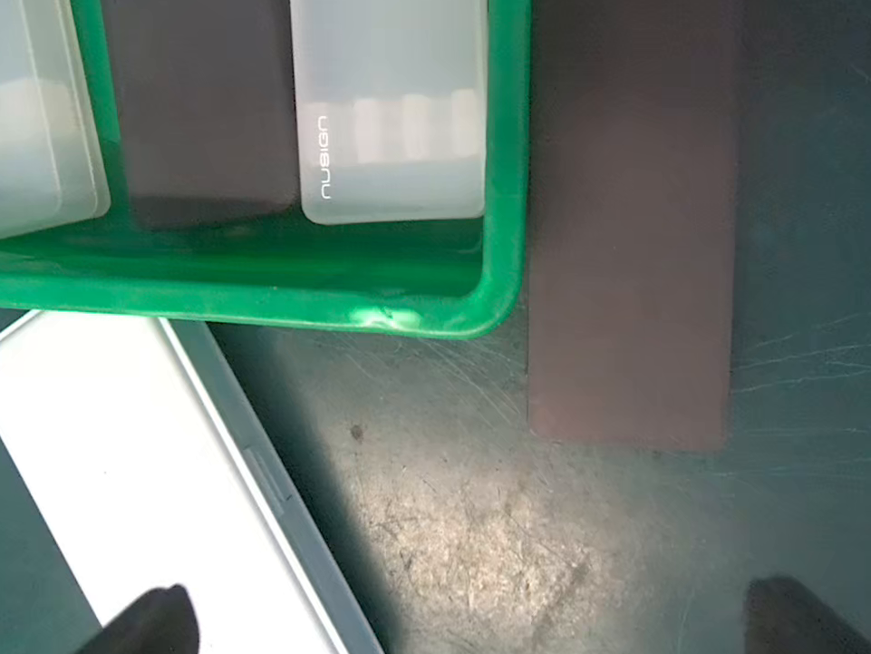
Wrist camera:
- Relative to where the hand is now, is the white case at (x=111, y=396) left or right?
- Confirmed: left.
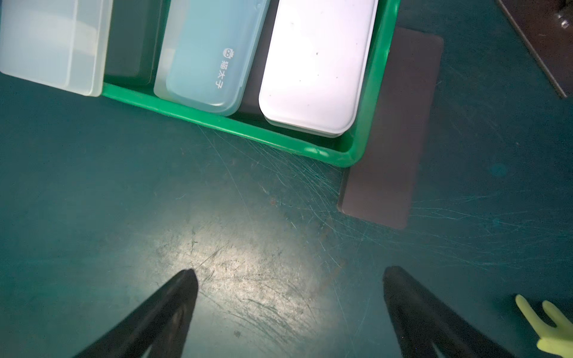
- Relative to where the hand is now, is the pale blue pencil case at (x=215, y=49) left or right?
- Confirmed: left.
